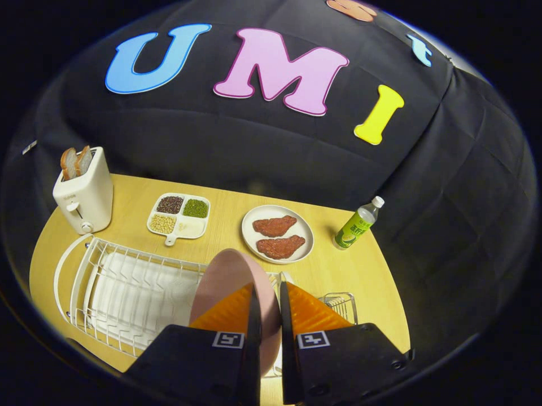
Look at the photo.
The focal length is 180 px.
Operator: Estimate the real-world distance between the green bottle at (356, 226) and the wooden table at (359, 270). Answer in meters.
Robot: About 0.159m.
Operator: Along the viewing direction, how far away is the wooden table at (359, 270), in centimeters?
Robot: 45.9cm from the camera.
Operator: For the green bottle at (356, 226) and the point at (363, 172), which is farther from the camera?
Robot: The farther one is the point at (363, 172).
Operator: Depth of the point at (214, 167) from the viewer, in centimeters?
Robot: That's 56.7cm.
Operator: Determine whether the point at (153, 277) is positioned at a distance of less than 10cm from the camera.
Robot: no
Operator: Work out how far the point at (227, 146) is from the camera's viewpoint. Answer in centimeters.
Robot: It's 52.5cm away.
